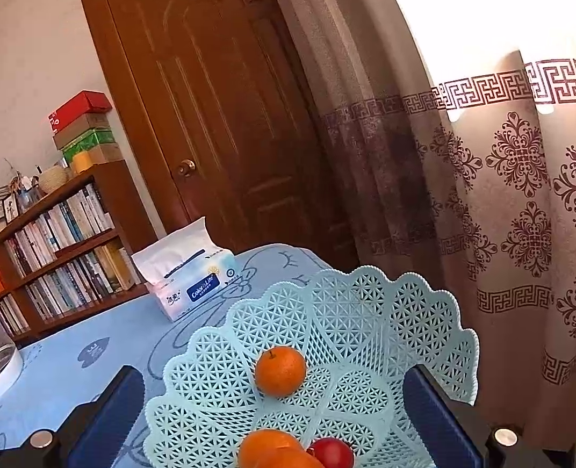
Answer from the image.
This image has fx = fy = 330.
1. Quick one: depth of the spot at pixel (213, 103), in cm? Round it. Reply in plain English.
The camera sees the spot at pixel (213, 103) at a depth of 126 centimeters.
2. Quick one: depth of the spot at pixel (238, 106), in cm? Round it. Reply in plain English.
The camera sees the spot at pixel (238, 106) at a depth of 127 centimeters.
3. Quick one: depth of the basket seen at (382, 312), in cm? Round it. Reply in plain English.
The camera sees the basket seen at (382, 312) at a depth of 25 centimeters.
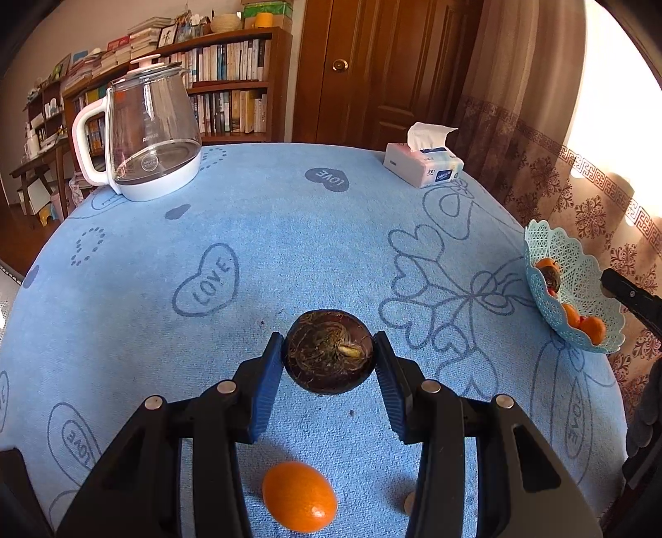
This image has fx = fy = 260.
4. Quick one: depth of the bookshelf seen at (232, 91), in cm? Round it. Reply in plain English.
The camera sees the bookshelf seen at (232, 91) at a depth of 89 centimeters.
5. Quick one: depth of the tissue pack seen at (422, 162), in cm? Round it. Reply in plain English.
The camera sees the tissue pack seen at (422, 162) at a depth of 35 centimeters.
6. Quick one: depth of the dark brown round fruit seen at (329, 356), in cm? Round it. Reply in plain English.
The camera sees the dark brown round fruit seen at (329, 356) at a depth of 10 centimeters.
